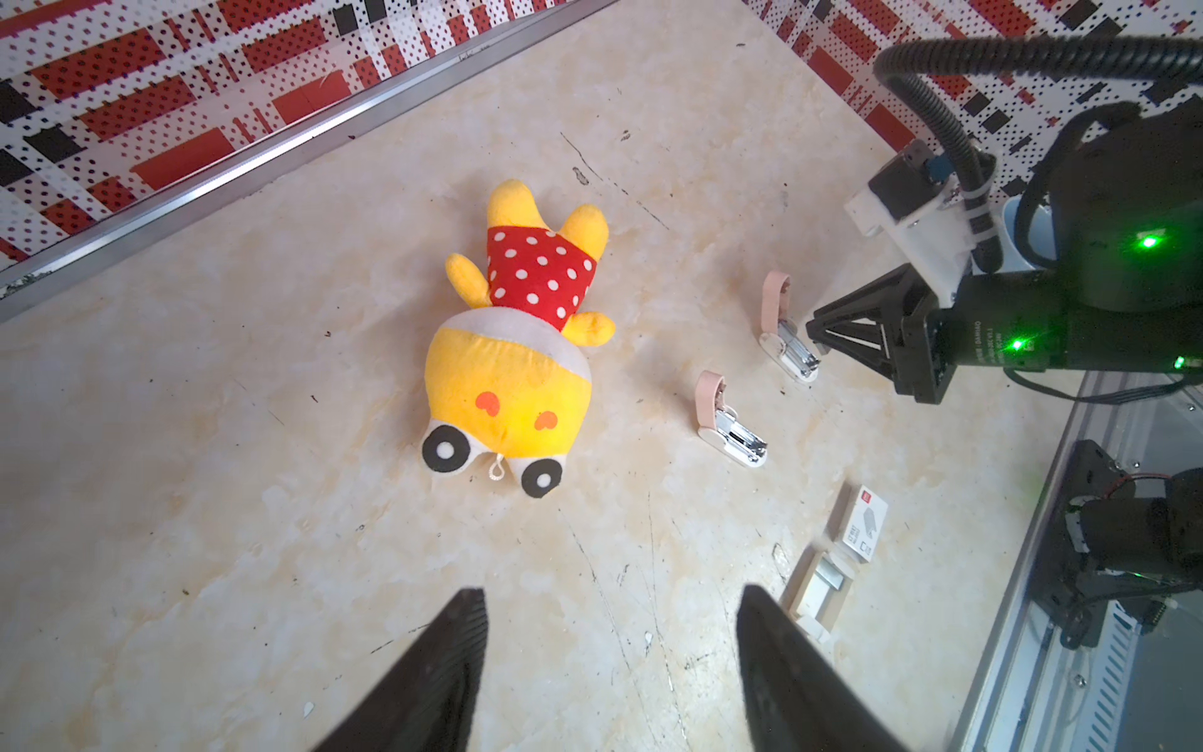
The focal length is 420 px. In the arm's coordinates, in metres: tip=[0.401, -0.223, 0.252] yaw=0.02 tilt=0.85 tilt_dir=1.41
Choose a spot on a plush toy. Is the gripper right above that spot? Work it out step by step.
Plush toy: at (514, 364)
Where the gripper would land: (541, 569)
Offset right in the picture ≈ -0.028 m
Offset up in the picture ≈ 0.117 m
Picture right, in the arm's axes = (cos(yaw), sin(yaw)) = (cos(0.02), sin(0.02)) = (1.000, 0.020)
Picture up, in the arm's axes = (-sin(yaw), cos(yaw)) = (-0.020, 1.000)
Move = offset right × picture right + offset up × picture up = -0.028 × (1.000, 0.020) + 0.117 × (-0.020, 1.000) = (-0.030, 0.116) m
Target = tip + move = (0.401, -0.223) + (-0.030, 0.116) = (0.371, -0.107) m
Distance to move = √((-0.030)² + 0.116²) = 0.120 m
Lined up (within 0.02 m)? 0.120 ≥ 0.02, so no
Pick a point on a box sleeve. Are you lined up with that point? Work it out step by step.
Box sleeve: at (865, 524)
Where the gripper would land: (541, 569)
Offset right in the picture ≈ 0.278 m
Offset up in the picture ≈ 0.029 m
Picture right, in the arm's axes = (cos(yaw), sin(yaw)) = (cos(0.02), sin(0.02)) = (1.000, 0.020)
Picture up, in the arm's axes = (-sin(yaw), cos(yaw)) = (-0.020, 1.000)
Move = offset right × picture right + offset up × picture up = 0.278 × (1.000, 0.020) + 0.029 × (-0.020, 1.000) = (0.277, 0.035) m
Target = tip + move = (0.401, -0.223) + (0.277, 0.035) = (0.678, -0.188) m
Distance to move = √(0.277² + 0.035²) = 0.279 m
Lined up (within 0.02 m)? 0.279 ≥ 0.02, so no
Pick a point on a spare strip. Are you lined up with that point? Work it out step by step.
Spare strip: at (831, 572)
Where the gripper would land: (541, 569)
Offset right in the picture ≈ 0.246 m
Offset up in the picture ≈ -0.007 m
Picture right, in the arm's axes = (cos(yaw), sin(yaw)) = (cos(0.02), sin(0.02)) = (1.000, 0.020)
Picture up, in the arm's axes = (-sin(yaw), cos(yaw)) = (-0.020, 1.000)
Move = offset right × picture right + offset up × picture up = 0.246 × (1.000, 0.020) + (-0.007) × (-0.020, 1.000) = (0.246, -0.002) m
Target = tip + move = (0.401, -0.223) + (0.246, -0.002) = (0.647, -0.225) m
Distance to move = √(0.246² + (-0.002)²) = 0.246 m
Lined up (within 0.02 m)? 0.246 ≥ 0.02, so no
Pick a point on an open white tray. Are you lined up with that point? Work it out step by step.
Open white tray: at (807, 602)
Where the gripper would land: (541, 569)
Offset right in the picture ≈ 0.218 m
Offset up in the picture ≈ -0.027 m
Picture right, in the arm's axes = (cos(yaw), sin(yaw)) = (cos(0.02), sin(0.02)) = (1.000, 0.020)
Picture up, in the arm's axes = (-sin(yaw), cos(yaw)) = (-0.020, 1.000)
Move = offset right × picture right + offset up × picture up = 0.218 × (1.000, 0.020) + (-0.027) × (-0.020, 1.000) = (0.219, -0.023) m
Target = tip + move = (0.401, -0.223) + (0.219, -0.023) = (0.620, -0.246) m
Distance to move = √(0.219² + (-0.023)²) = 0.220 m
Lined up (within 0.02 m)? 0.220 ≥ 0.02, so no
